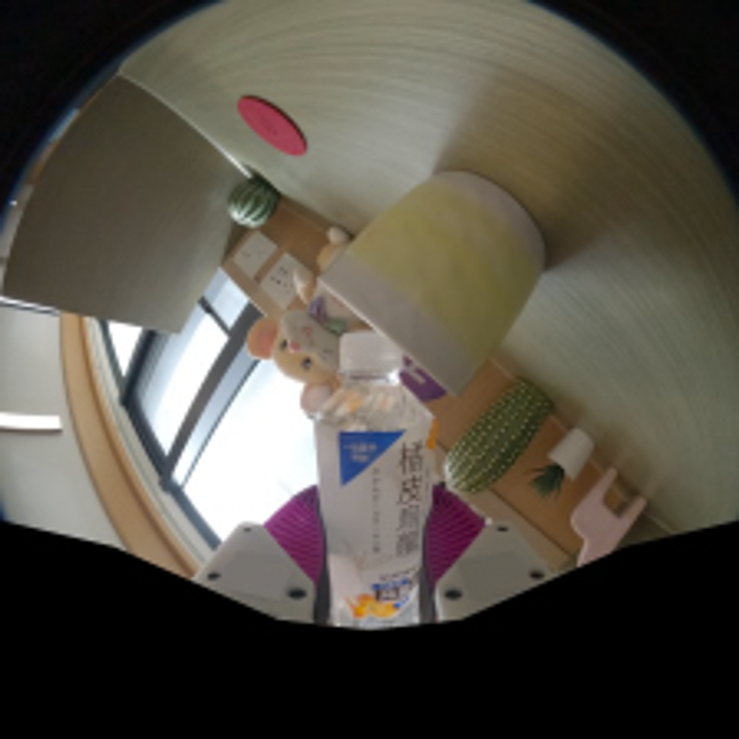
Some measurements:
I'd like to know the distance between point (486, 374) and point (212, 156). Use m. Digits only.
0.622

How far is point (377, 295) away from point (272, 367) in m? Digits only.
1.253

Which is nearer in depth, point (272, 367) or point (315, 265)?
point (315, 265)

